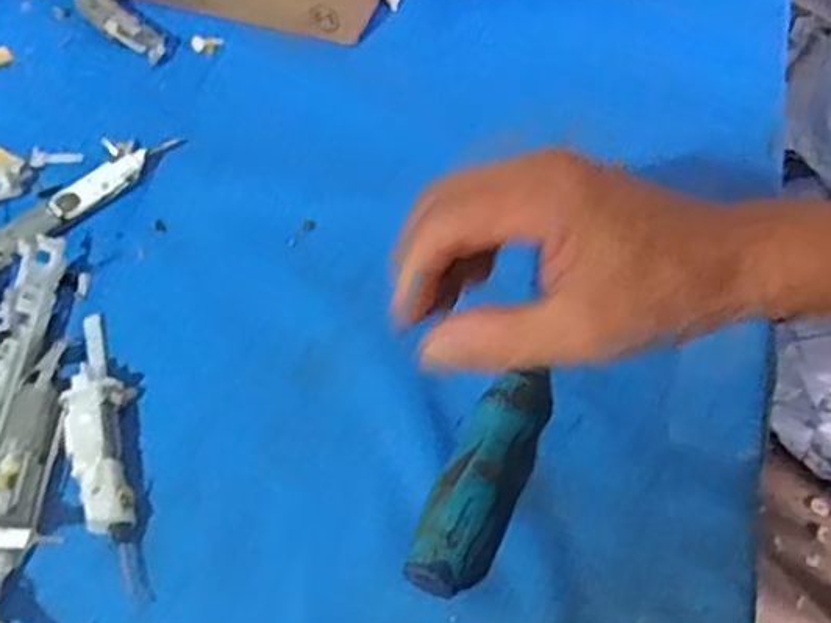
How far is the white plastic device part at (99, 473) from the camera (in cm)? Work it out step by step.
Edges: (92, 314), (146, 598)
Physical span ≈ 13.7 cm
Span in the image = √((146 - 92)² + (598 - 314)²) = 289 px
Focal length ≈ 950 px
Distance from the camera = focal length · physical span / span in the image = 950 · 13.7 / 289 = 45.0 cm
